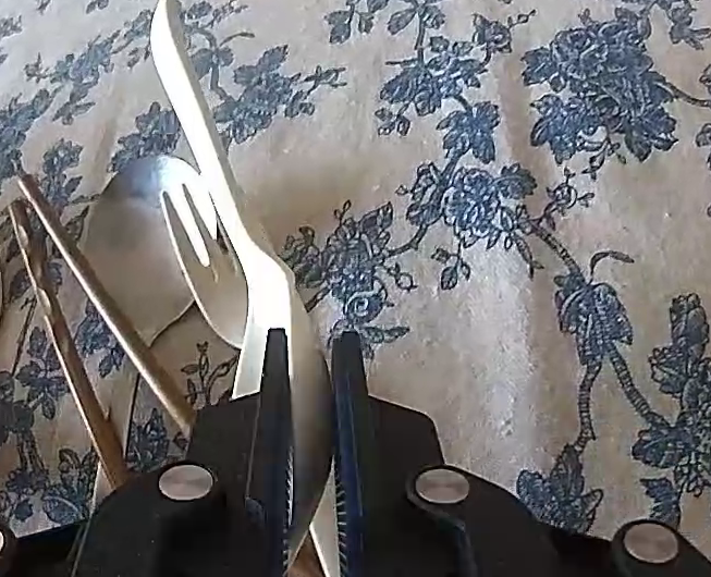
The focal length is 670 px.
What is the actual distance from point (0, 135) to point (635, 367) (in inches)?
9.53

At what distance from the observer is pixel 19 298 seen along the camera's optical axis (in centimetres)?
19.3

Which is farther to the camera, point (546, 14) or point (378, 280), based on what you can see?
point (546, 14)

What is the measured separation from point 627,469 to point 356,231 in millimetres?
95

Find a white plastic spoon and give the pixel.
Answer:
[208,151]

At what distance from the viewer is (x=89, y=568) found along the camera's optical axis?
0.066 m

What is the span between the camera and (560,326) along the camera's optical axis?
0.514 feet

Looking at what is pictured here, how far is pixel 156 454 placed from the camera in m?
0.158

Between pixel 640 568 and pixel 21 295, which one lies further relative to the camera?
pixel 21 295

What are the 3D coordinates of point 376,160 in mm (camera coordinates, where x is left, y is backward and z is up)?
(-6, -195, 37)

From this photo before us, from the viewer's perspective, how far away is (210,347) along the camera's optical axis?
172mm

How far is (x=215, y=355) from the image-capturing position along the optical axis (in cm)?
17.0

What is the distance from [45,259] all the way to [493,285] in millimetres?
138

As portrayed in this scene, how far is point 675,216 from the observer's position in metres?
0.165

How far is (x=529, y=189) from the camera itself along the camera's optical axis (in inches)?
7.01

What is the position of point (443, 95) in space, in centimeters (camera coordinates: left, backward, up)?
(-2.8, -20.4, 6.0)

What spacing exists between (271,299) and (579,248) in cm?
8.2

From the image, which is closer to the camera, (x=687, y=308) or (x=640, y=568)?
(x=640, y=568)
